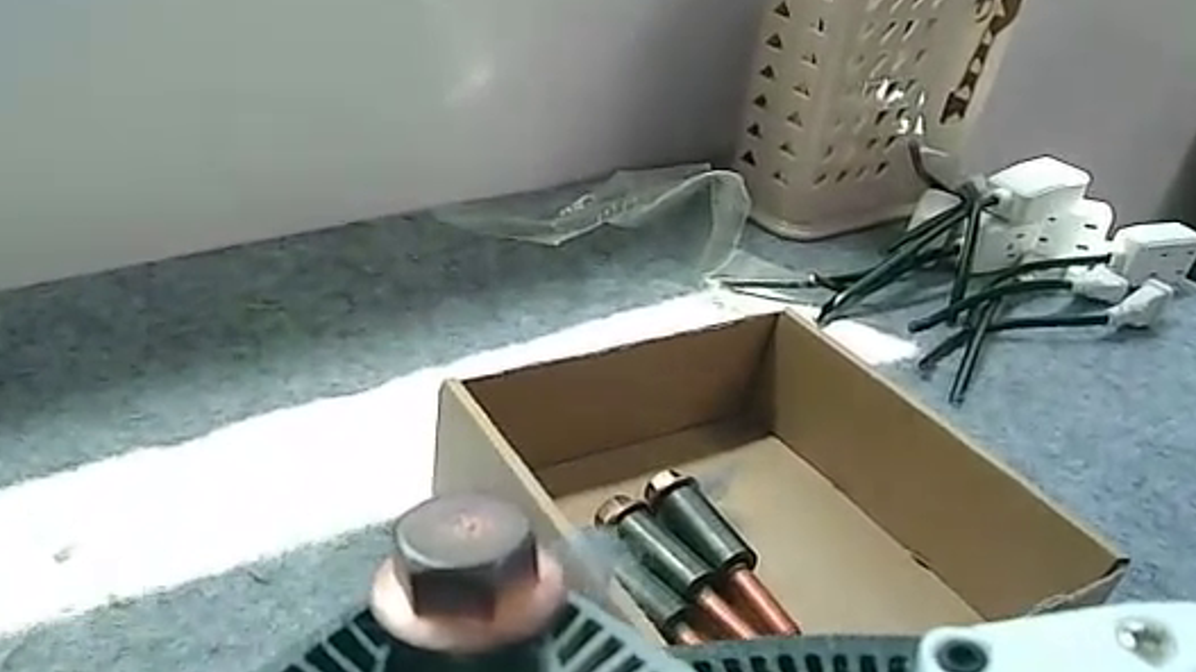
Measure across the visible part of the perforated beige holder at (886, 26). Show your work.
Real size ≈ 12.5 cm
Edges: (760, 43), (988, 92)
Size in the image = √((988 − 760)² + (92 − 43)²) = 233 px
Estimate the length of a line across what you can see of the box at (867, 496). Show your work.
Real size ≈ 19.3 cm
Edges: (512, 371), (1116, 585)
Size in the image = √((1116 − 512)² + (585 − 371)²) = 641 px
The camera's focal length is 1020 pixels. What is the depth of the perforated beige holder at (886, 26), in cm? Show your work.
Depth = focal length × real size ÷ size in the image = 1020 × 12.5 ÷ 233 = 54.7 cm
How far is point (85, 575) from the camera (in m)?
0.31
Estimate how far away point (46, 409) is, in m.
0.37
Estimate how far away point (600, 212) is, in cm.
54.4
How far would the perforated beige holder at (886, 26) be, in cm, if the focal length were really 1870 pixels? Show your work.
Depth = focal length × real size ÷ size in the image = 1870 × 12.5 ÷ 233 = 100.3 cm
